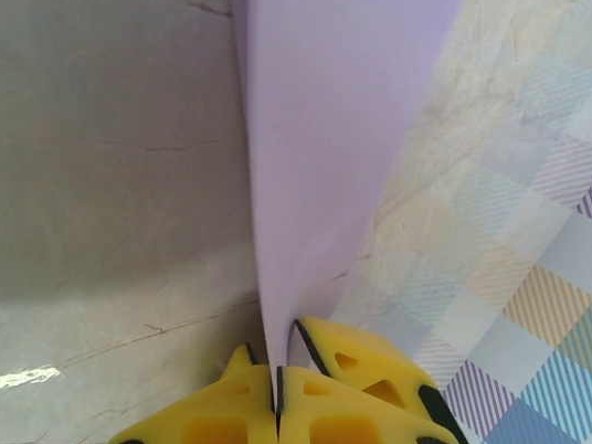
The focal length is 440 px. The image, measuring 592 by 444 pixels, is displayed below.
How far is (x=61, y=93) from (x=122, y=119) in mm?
11

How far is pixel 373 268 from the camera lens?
196 mm

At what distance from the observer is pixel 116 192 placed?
0.271 feet

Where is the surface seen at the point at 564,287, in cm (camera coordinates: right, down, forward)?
(35.9, 8.8, 59.1)

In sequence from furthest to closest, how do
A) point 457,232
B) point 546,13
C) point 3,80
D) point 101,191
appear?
1. point 457,232
2. point 546,13
3. point 101,191
4. point 3,80

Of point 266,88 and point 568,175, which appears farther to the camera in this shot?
point 568,175

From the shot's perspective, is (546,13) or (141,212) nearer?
(141,212)

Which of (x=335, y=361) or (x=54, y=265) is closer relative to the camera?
(x=54, y=265)

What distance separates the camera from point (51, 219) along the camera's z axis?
7.6cm

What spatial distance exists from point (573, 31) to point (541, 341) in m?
0.51

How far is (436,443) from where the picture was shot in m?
0.06

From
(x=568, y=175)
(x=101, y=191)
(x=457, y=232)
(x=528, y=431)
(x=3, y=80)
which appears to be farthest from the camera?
(x=528, y=431)

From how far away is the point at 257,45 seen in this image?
8.9cm

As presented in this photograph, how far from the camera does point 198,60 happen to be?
3.16 inches

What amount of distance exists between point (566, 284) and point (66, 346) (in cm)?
64.7

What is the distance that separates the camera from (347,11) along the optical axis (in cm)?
10.1

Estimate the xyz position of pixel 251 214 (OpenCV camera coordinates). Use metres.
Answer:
(-0.012, -0.002, 0.115)

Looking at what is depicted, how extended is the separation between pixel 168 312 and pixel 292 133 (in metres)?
0.06

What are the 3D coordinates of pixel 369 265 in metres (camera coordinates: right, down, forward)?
(0.032, 0.019, 0.190)

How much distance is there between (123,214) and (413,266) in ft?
0.58

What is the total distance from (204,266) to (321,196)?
0.04 metres

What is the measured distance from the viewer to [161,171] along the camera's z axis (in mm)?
88

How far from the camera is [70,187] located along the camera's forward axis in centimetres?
7.5
